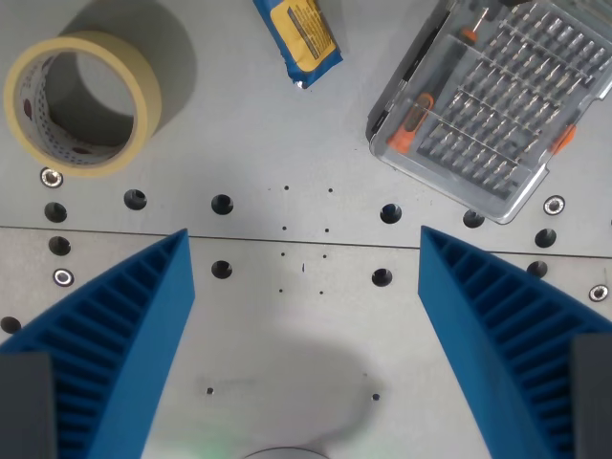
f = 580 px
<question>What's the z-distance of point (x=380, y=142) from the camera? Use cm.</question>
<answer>44 centimeters</answer>
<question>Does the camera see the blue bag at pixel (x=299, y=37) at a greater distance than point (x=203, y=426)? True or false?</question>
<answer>false</answer>
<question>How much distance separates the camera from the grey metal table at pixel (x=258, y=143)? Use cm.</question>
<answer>46 centimeters</answer>
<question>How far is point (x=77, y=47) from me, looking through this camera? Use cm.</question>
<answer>38 centimeters</answer>
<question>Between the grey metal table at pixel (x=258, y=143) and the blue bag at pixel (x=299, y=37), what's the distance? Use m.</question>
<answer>0.09 meters</answer>
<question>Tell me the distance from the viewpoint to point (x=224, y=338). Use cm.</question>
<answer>53 centimeters</answer>
